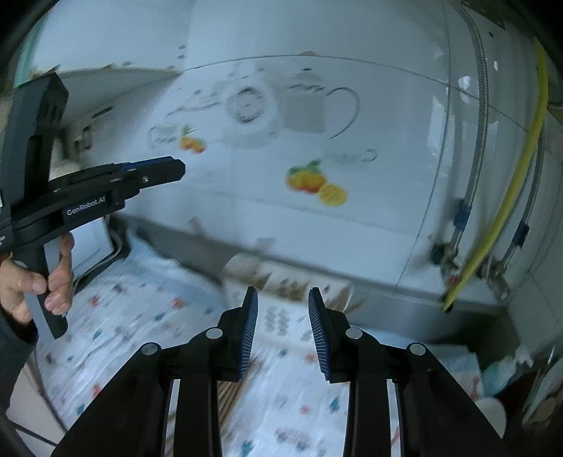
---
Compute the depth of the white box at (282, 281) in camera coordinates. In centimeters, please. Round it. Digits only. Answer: 36
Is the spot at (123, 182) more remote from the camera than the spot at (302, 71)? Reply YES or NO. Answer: NO.
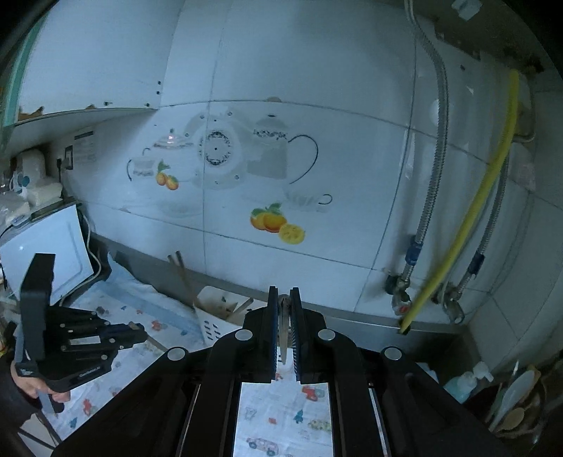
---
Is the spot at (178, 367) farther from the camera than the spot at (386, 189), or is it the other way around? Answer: spot at (386, 189)
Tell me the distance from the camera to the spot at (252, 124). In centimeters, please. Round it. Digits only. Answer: 31
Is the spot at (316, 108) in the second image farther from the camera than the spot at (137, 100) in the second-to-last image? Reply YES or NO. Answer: NO.
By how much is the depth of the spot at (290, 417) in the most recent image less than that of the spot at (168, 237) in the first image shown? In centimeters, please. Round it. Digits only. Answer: 19
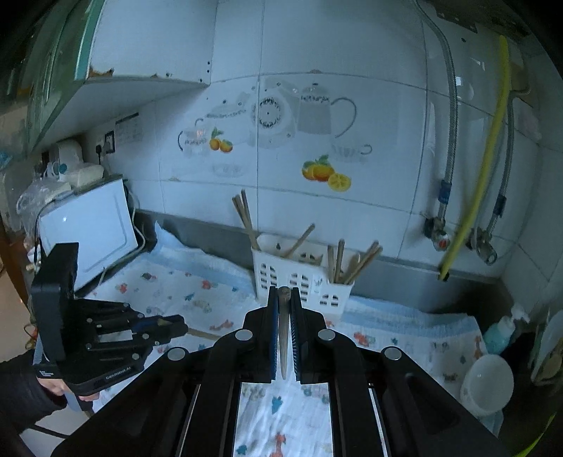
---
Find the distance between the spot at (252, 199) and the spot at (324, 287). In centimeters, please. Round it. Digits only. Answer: 25
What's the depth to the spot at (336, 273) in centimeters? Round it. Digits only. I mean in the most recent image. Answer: 34
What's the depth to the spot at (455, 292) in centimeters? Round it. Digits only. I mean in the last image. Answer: 37
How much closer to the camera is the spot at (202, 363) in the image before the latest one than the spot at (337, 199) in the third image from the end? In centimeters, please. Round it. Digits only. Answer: 26
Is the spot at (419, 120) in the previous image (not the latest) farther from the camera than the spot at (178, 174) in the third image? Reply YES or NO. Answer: NO.
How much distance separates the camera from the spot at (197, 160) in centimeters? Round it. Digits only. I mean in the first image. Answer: 37
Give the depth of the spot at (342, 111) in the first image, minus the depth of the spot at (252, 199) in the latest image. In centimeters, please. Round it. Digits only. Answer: -23
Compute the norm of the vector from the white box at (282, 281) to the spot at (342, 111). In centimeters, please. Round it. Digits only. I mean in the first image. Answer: 28
